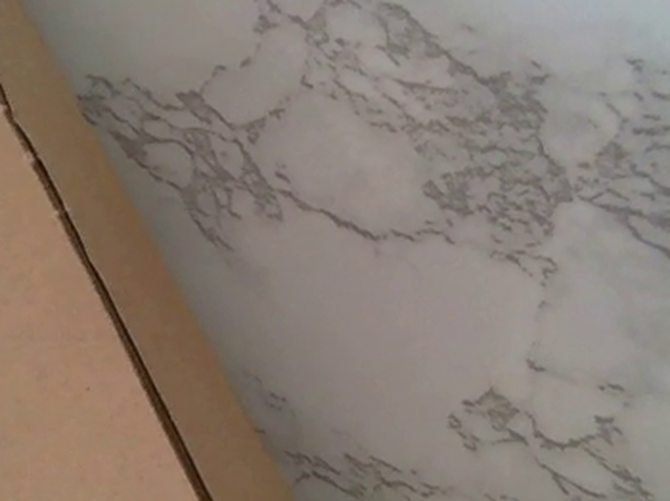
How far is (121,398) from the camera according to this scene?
0.16m

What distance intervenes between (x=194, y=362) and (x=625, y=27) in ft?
0.34

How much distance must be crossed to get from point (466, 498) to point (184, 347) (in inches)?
2.60

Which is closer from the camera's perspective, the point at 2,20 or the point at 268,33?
the point at 268,33

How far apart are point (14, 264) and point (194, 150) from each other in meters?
0.06

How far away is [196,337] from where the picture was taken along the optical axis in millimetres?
163

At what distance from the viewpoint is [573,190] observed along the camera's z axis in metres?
0.13

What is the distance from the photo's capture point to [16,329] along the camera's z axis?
0.586ft

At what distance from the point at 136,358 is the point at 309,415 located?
4.0 cm

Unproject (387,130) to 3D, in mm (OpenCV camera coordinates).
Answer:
(10, -22, 145)

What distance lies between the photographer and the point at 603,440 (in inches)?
4.98

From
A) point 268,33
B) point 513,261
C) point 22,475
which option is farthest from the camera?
point 22,475

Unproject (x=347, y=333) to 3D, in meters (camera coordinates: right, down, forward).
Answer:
(0.002, 0.016, 0.148)

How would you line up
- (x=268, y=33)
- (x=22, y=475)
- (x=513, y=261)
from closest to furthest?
(x=513, y=261)
(x=268, y=33)
(x=22, y=475)

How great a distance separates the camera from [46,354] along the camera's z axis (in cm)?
17.3

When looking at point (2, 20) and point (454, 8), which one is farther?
point (2, 20)

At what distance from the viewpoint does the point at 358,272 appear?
0.15 meters

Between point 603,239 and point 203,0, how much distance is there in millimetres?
97

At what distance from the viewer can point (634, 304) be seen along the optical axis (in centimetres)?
12.5

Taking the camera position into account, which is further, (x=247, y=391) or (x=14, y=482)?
(x=14, y=482)

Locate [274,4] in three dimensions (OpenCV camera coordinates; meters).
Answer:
(-0.013, -0.050, 0.157)

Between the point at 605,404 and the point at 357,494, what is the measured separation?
50 millimetres

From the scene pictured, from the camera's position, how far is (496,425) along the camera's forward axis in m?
0.13
